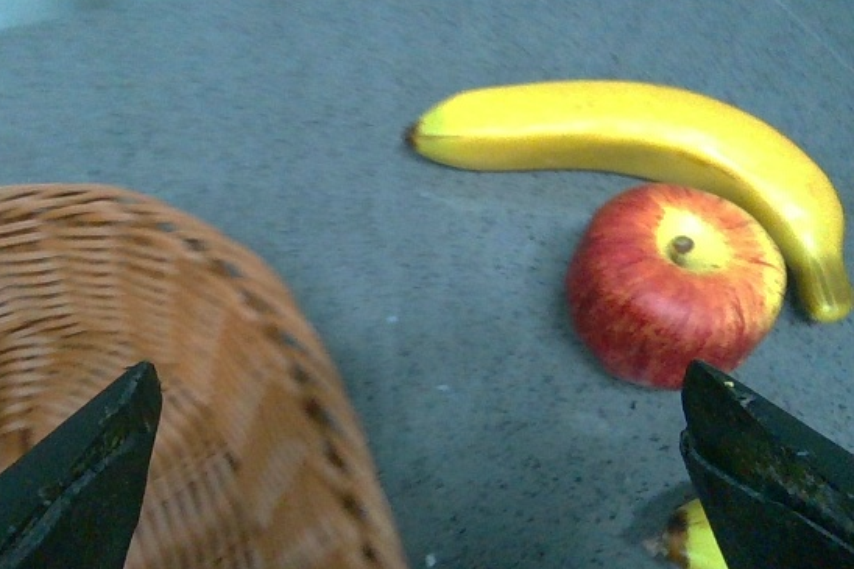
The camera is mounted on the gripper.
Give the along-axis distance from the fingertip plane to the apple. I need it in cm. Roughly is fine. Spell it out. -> Nine centimetres.
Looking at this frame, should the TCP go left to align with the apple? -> No.
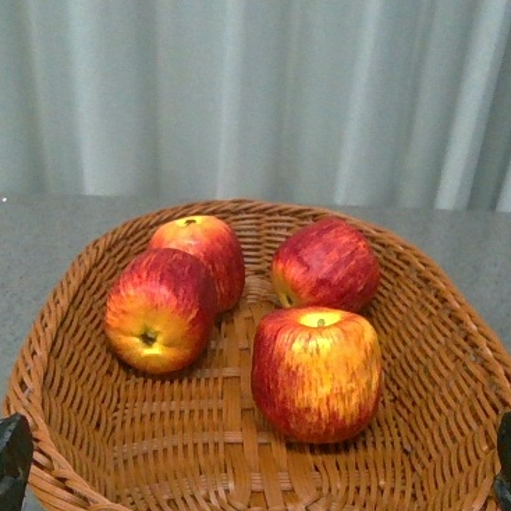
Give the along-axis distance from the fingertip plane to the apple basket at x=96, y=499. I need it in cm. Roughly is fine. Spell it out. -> Five centimetres.
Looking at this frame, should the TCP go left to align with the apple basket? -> Yes.
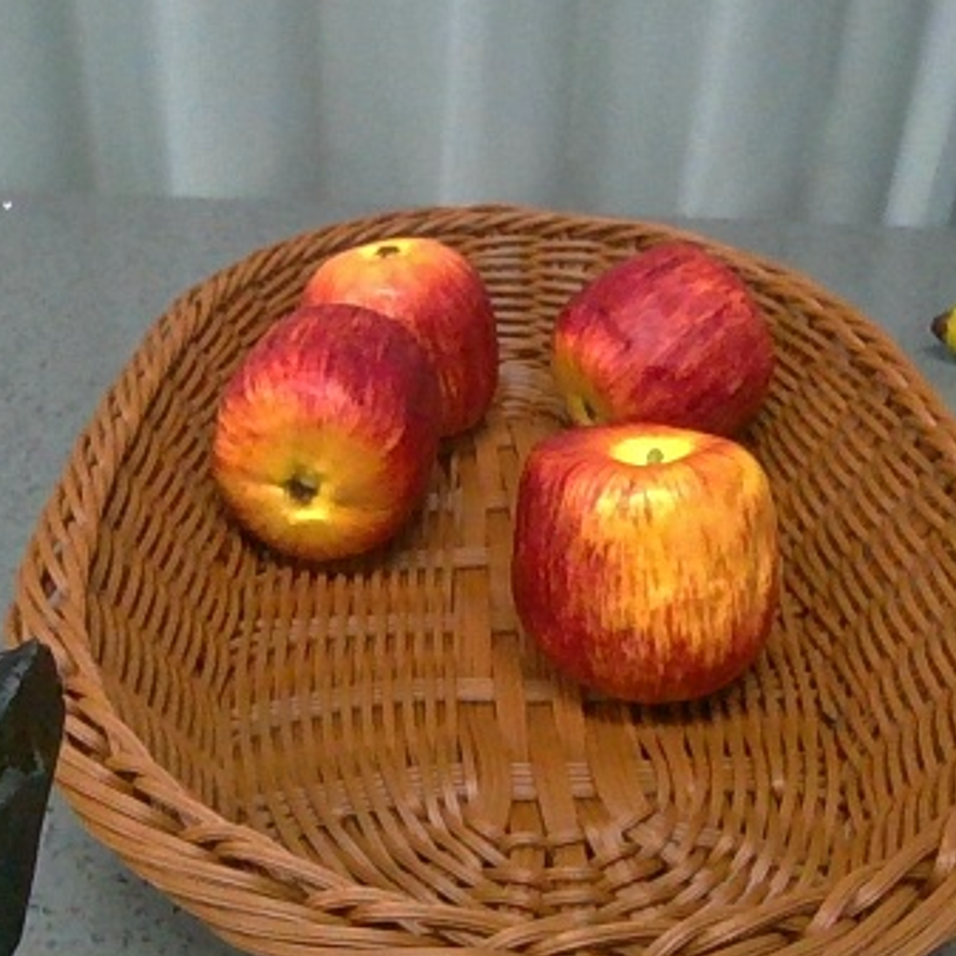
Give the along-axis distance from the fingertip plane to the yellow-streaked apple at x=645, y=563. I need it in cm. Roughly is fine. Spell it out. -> Thirteen centimetres.
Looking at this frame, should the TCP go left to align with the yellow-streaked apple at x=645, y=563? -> No.
